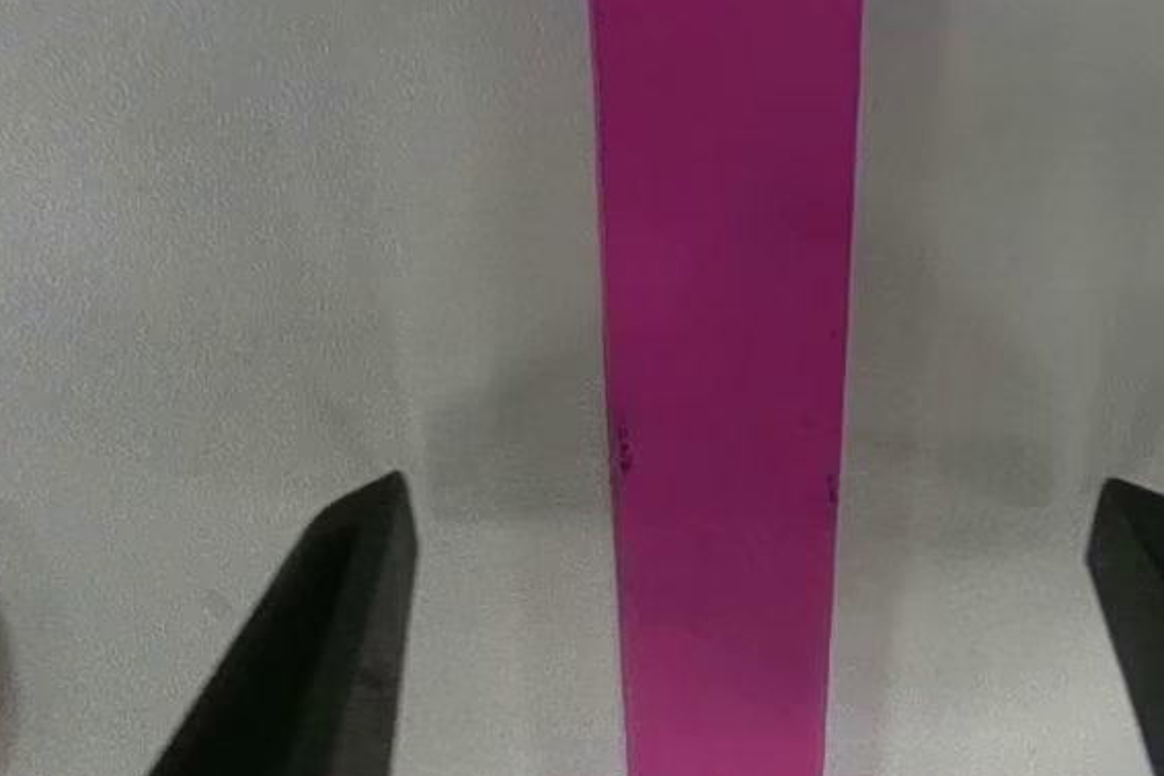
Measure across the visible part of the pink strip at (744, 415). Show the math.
Real span ≈ 1.9 cm
Endpoints: (610, 415), (840, 415)
Apparent span = 840 − 610 = 230 px
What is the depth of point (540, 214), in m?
0.114
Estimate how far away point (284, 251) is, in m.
0.116
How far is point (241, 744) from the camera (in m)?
0.089
